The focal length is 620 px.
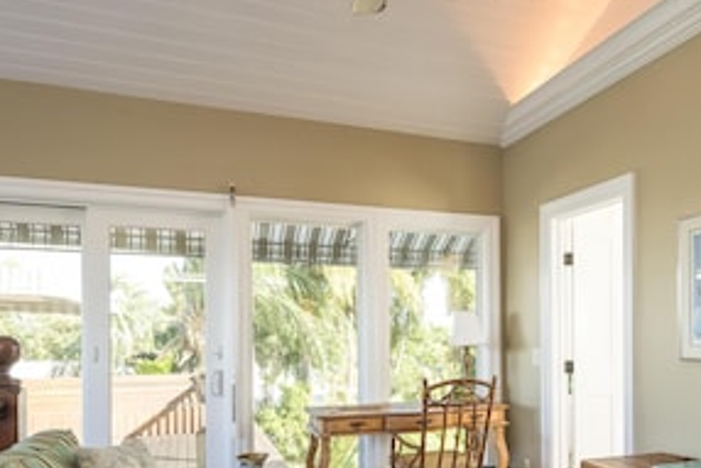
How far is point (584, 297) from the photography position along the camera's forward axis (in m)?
3.95

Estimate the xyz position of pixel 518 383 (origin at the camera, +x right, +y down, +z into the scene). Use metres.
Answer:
(1.25, 1.11, 4.30)

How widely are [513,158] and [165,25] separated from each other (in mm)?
2399

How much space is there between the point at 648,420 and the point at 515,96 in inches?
97.1

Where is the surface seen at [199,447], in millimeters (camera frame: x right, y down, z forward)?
(-957, 1434, 4167)

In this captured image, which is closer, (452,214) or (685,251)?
(685,251)

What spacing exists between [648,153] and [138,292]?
319cm

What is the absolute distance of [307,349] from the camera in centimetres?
436

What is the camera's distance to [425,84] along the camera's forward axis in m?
4.24

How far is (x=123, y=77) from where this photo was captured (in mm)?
4144

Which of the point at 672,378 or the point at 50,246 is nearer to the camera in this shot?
the point at 672,378

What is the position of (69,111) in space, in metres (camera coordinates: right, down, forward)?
(-1.57, -0.66, 4.18)

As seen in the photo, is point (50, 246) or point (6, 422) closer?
point (6, 422)

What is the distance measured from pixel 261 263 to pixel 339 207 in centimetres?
66

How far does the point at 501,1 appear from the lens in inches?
144

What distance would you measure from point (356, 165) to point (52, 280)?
6.64 ft

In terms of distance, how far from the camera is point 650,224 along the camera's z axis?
302 centimetres

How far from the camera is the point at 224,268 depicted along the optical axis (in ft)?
14.1

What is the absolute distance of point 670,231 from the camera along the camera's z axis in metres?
2.87

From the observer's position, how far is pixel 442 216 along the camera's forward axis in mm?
4602

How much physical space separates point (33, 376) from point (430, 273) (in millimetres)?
2582
